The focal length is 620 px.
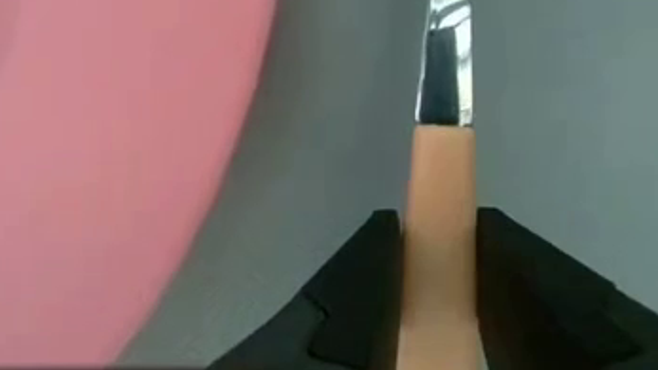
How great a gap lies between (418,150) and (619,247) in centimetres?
5.4

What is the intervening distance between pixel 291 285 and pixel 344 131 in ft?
0.10

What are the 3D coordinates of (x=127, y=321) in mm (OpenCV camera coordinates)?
(-29, 20, 94)

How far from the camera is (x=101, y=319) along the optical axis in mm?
95

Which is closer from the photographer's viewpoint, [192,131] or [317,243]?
[192,131]

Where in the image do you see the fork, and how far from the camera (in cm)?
(438, 71), 10.1 cm

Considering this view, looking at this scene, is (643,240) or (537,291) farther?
(643,240)

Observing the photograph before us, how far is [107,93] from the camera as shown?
0.315 ft

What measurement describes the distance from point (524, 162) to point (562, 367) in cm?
6.0

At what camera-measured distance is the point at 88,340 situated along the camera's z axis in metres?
0.10

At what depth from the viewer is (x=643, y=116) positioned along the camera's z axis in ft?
0.39

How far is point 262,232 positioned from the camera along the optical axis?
0.383 feet

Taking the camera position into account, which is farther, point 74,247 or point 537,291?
point 74,247

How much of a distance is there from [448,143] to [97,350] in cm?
6.1

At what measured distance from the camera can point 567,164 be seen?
11.9cm

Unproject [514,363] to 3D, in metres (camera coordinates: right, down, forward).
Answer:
(0.024, 0.023, 0.081)

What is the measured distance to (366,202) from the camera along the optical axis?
0.384ft

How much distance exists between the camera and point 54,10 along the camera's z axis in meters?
0.10
